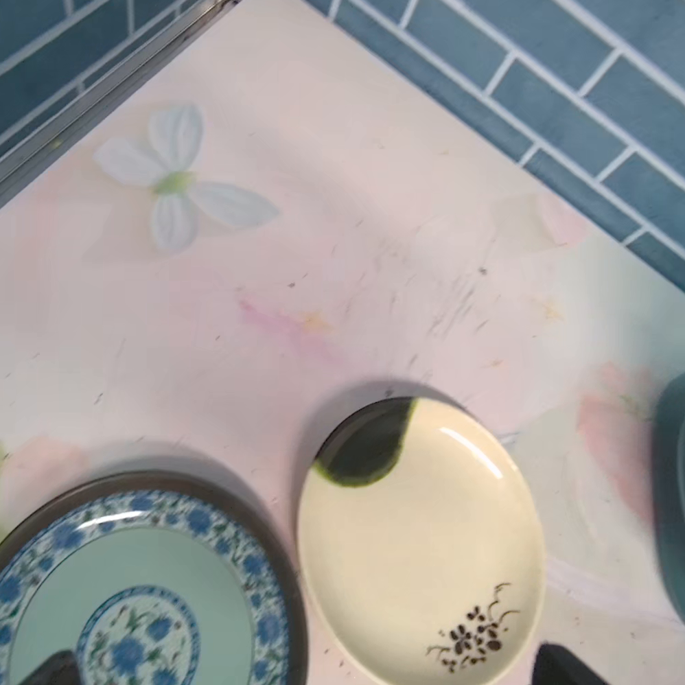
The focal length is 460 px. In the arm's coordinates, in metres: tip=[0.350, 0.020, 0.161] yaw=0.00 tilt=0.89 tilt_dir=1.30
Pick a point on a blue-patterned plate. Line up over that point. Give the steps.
Blue-patterned plate: pixel (141, 576)
Going straight down, the gripper lands at: (213, 615)
Offset right in the picture ~ -0.036 m
Offset up in the picture ~ 0.016 m
Picture right, in the arm's axes = (cos(yaw), sin(yaw)) = (cos(0.00), sin(0.00)) = (1.000, 0.000)
Picture up, in the arm's axes = (-sin(yaw), cos(yaw)) = (0.000, 1.000)
Move = offset right * picture right + offset up * picture up = -0.036 * (1.000, 0.000) + 0.016 * (0.000, 1.000) = (-0.036, 0.016) m
Goal = tip + move = (0.350, 0.020) + (-0.036, 0.016) = (0.314, 0.036) m
Length of the move = sqrt((-0.036)**2 + 0.016**2) = 0.039 m
Lined up before moving (within 0.02 m)? 0.039 >= 0.02, so no
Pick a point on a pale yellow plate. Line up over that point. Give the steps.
Pale yellow plate: pixel (421, 544)
Going straight down, the gripper lands at: (213, 615)
Offset right in the picture ~ 0.119 m
Offset up in the picture ~ 0.033 m
Picture right, in the arm's axes = (cos(yaw), sin(yaw)) = (cos(0.00), sin(0.00)) = (1.000, 0.000)
Picture up, in the arm's axes = (-sin(yaw), cos(yaw)) = (0.000, 1.000)
Move = offset right * picture right + offset up * picture up = 0.119 * (1.000, 0.000) + 0.033 * (0.000, 1.000) = (0.119, 0.033) m
Goal = tip + move = (0.350, 0.020) + (0.119, 0.033) = (0.469, 0.053) m
Length of the move = sqrt(0.119**2 + 0.033**2) = 0.123 m
Lined up before moving (within 0.02 m)? 0.123 >= 0.02, so no
